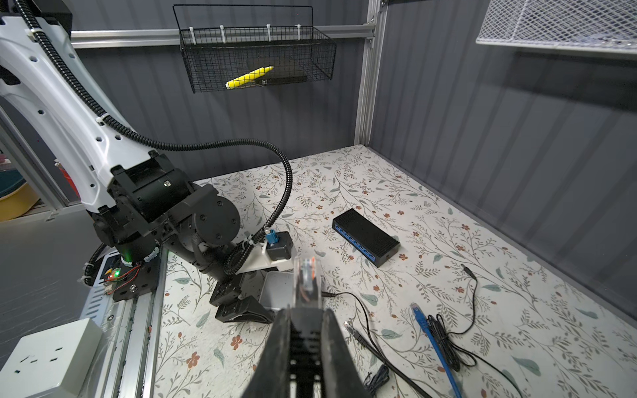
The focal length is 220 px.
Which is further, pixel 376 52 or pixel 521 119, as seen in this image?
pixel 376 52

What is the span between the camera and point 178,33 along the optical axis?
54.9cm

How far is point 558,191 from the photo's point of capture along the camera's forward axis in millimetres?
435

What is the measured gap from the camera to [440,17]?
0.566 m

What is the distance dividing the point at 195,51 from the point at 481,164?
0.780 meters

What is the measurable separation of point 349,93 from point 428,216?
0.513m

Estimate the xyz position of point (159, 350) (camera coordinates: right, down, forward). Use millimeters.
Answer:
(-228, 228, 346)

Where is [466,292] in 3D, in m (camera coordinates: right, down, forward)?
(0.292, 0.169, 0.408)

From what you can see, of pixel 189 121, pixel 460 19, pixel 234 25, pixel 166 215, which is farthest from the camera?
pixel 189 121

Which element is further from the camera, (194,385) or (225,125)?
(225,125)

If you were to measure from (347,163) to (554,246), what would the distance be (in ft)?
1.774

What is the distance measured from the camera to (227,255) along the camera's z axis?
0.330 meters

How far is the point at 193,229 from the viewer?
257mm

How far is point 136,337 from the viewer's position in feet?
1.187

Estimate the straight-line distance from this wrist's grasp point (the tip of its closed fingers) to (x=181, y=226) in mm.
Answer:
235

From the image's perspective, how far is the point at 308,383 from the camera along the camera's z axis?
0.075 metres

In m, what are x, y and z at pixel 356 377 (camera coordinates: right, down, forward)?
(0.013, 0.047, 0.061)

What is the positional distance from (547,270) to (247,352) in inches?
22.79

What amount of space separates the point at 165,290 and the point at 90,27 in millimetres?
572

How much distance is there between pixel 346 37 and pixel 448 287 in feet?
2.371

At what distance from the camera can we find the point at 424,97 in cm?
66.1

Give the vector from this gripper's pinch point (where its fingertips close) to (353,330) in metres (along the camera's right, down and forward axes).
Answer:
(0.076, 0.157, 0.267)

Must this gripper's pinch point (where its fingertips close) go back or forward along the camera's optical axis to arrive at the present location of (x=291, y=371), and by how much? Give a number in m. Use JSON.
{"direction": "back", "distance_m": 0.021}

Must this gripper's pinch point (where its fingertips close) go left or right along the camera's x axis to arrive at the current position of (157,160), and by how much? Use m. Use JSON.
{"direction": "left", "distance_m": 0.206}

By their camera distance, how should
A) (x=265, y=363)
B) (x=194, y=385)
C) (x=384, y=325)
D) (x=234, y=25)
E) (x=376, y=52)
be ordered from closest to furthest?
(x=265, y=363)
(x=194, y=385)
(x=384, y=325)
(x=234, y=25)
(x=376, y=52)

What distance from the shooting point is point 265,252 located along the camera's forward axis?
0.315 metres

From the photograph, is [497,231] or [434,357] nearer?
[434,357]
